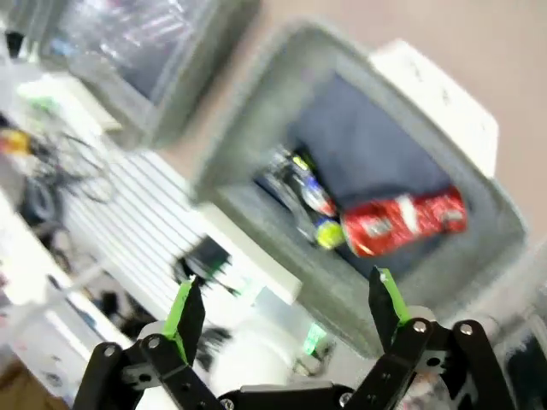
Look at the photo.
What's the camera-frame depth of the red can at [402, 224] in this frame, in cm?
About 30.0 cm from the camera.
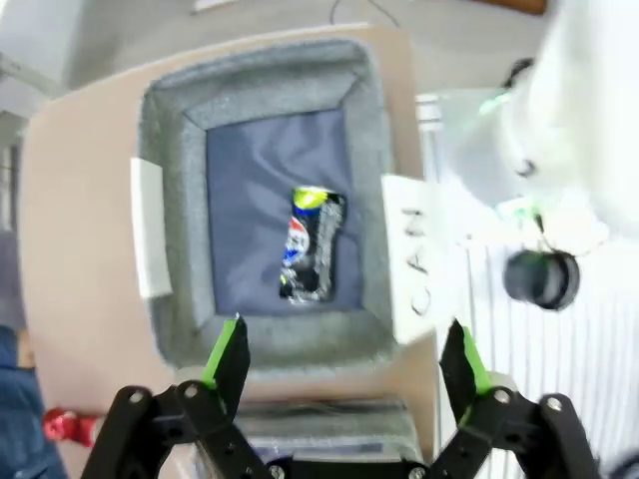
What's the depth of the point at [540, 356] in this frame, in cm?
About 47.9 cm from the camera.
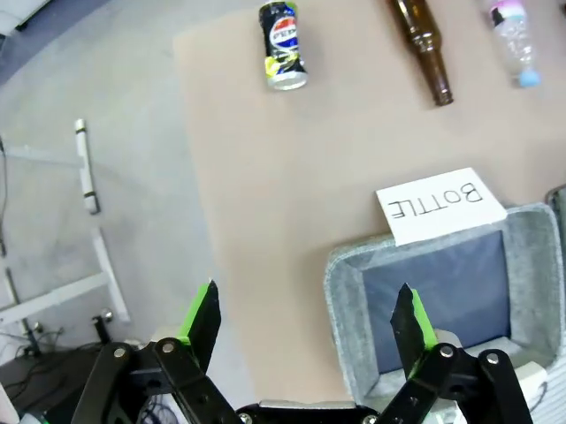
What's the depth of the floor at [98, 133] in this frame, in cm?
About 141.2 cm from the camera.
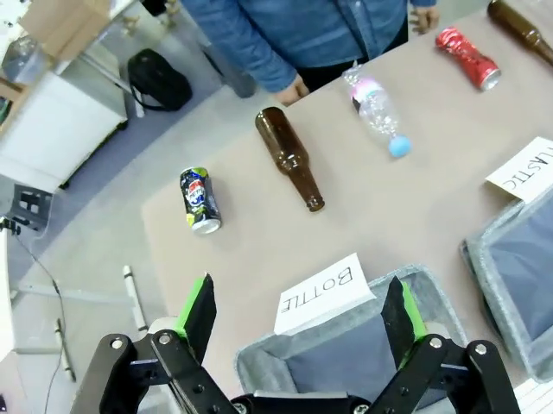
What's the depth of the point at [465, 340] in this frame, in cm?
About 27.8 cm from the camera.
